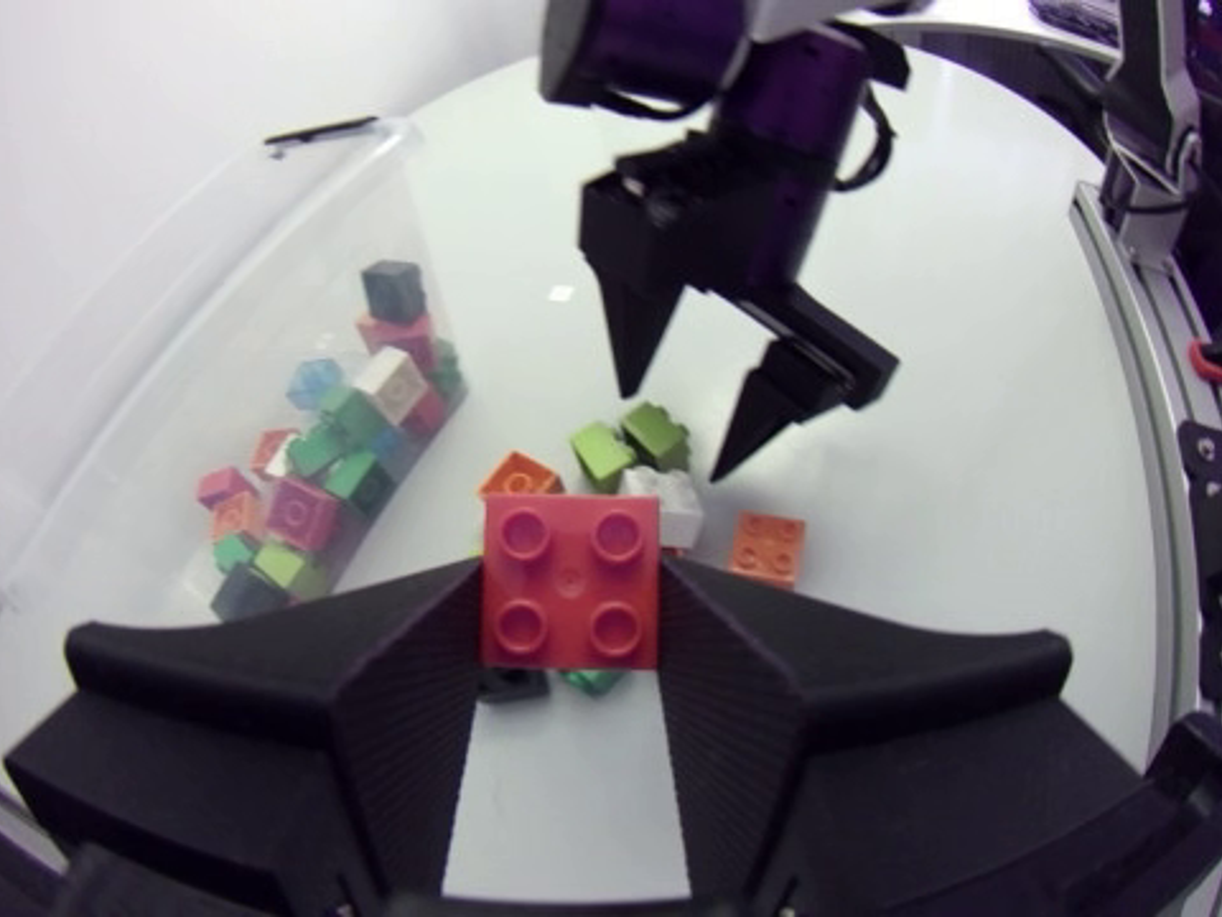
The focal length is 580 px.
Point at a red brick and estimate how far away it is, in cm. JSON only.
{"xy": [571, 574], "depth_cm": 10.2}
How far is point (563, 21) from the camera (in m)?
0.165
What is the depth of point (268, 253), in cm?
19.7
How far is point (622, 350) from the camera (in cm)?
29.1
